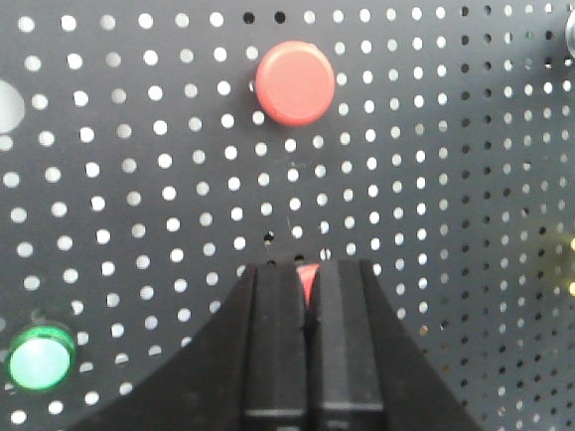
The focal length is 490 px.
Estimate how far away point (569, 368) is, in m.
0.380
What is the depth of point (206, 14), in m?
0.233
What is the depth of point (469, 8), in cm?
28.6
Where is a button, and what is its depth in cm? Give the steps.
Location: (294, 75)
Opposite edges: (294, 41), (294, 125)
Span in pixels = 125 − 41 = 84 px
Real span ≈ 4.0 cm
Depth = focal length × real span / span in pixels = 490 × 4.0 / 84 = 23.3 cm
